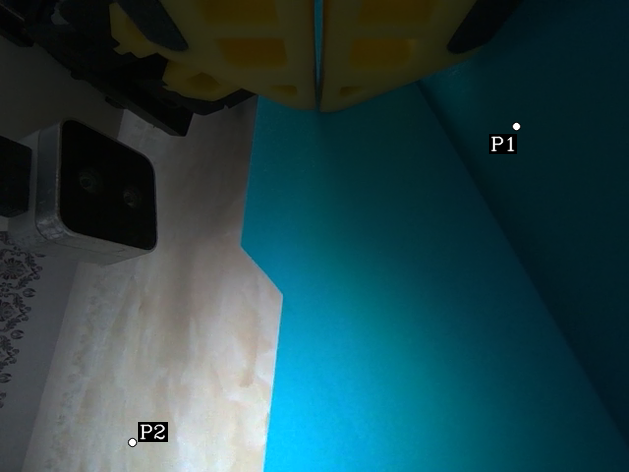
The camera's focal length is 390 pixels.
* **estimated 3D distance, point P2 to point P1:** 20.5 centimetres.
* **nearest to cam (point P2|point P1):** Point P1.
